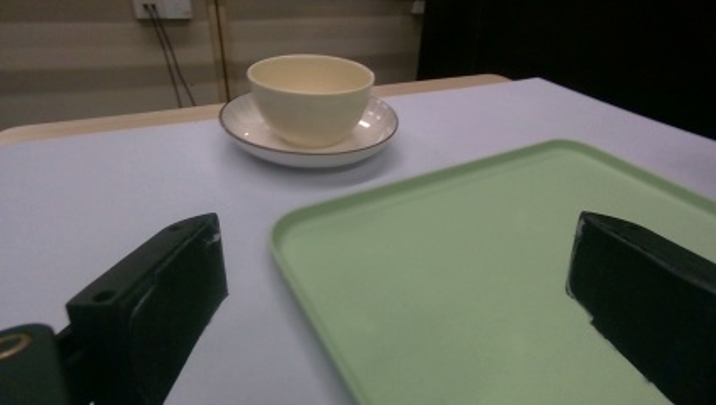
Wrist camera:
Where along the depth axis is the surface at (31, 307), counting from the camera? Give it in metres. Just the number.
0.198
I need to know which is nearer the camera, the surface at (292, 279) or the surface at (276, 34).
surface at (292, 279)
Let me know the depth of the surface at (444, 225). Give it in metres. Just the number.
0.285
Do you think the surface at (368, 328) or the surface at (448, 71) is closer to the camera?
surface at (368, 328)
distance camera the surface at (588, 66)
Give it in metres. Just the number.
0.959
